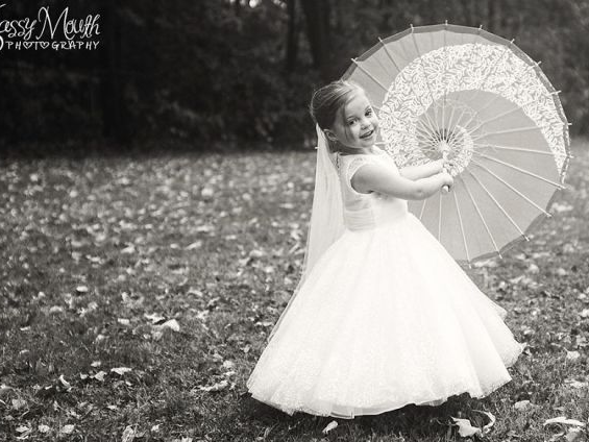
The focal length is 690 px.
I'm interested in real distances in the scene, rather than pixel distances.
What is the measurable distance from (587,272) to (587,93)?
19.1 m

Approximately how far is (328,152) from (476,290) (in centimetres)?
112

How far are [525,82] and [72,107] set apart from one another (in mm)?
14751

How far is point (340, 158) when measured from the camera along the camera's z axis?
144 inches

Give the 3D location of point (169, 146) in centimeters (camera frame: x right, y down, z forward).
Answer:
(-298, -178, 1639)

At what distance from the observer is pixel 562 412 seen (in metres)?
3.53

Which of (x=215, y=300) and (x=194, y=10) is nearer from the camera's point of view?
(x=215, y=300)

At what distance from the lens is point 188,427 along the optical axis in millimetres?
3677

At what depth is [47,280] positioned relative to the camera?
6.20 metres

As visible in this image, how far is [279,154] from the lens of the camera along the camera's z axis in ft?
51.7

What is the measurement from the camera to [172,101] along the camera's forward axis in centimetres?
1755

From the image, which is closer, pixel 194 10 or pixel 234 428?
pixel 234 428

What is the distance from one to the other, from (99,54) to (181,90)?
230cm

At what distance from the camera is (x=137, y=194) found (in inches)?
398

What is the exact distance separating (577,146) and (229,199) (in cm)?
1229

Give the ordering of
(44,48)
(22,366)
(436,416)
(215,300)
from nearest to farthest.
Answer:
(436,416) < (22,366) < (215,300) < (44,48)

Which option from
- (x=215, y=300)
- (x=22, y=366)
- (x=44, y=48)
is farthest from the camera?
(x=44, y=48)

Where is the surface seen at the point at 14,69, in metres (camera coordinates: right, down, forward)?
(-6.42, -3.47, 15.77)

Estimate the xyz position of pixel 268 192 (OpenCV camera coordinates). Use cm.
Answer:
(-39, -43, 1023)

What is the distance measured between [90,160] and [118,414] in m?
10.2

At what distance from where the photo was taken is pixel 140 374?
430 centimetres

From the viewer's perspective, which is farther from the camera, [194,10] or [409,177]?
[194,10]

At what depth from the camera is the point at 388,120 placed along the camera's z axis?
12.6 ft
